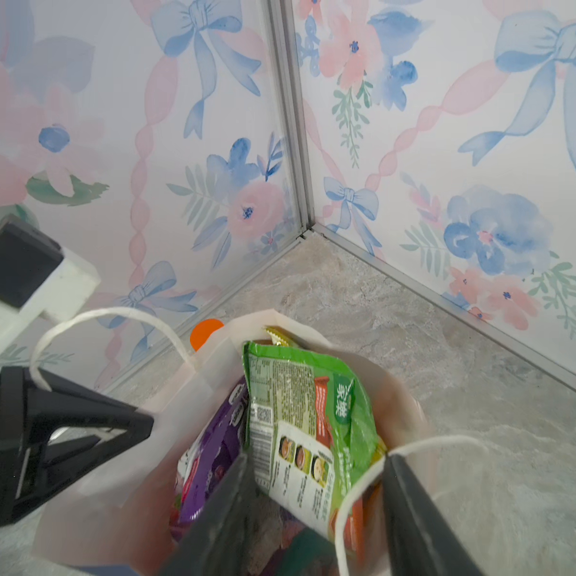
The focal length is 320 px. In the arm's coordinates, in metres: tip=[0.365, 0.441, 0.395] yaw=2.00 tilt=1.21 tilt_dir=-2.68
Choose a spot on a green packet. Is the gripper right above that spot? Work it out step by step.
Green packet: pixel (316, 445)
Going straight down, the gripper lands at: (332, 539)
Offset right in the image ~ -0.010 m
Offset up in the image ~ 0.053 m
Image right, in the arm's axes = (cos(yaw), sin(yaw)) = (cos(2.00), sin(2.00)) = (-0.416, 0.909)
Image up, in the arm's axes = (-sin(yaw), cos(yaw)) = (-0.909, -0.416)
Move = offset right * image right + offset up * image up = -0.010 * (-0.416, 0.909) + 0.053 * (-0.909, -0.416) = (-0.044, -0.031) m
Target = tip + move = (0.365, 0.441) + (-0.044, -0.031) = (0.321, 0.410) m
Distance to move = sqrt((-0.044)**2 + (-0.031)**2) = 0.054 m
Lined up (within 0.02 m)? 0.054 >= 0.02, so no
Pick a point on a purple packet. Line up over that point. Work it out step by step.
Purple packet: pixel (204, 462)
Going straight down, the gripper lands at: (332, 539)
Offset right in the image ~ -0.099 m
Offset up in the image ~ 0.051 m
Image right, in the arm's axes = (cos(yaw), sin(yaw)) = (cos(2.00), sin(2.00)) = (-0.416, 0.909)
Image up, in the arm's axes = (-sin(yaw), cos(yaw)) = (-0.909, -0.416)
Move = offset right * image right + offset up * image up = -0.099 * (-0.416, 0.909) + 0.051 * (-0.909, -0.416) = (-0.005, -0.111) m
Target = tip + move = (0.365, 0.441) + (-0.005, -0.111) = (0.360, 0.330) m
Distance to move = sqrt((-0.005)**2 + (-0.111)**2) = 0.111 m
Already lined up (within 0.02 m)? 0.111 >= 0.02, so no
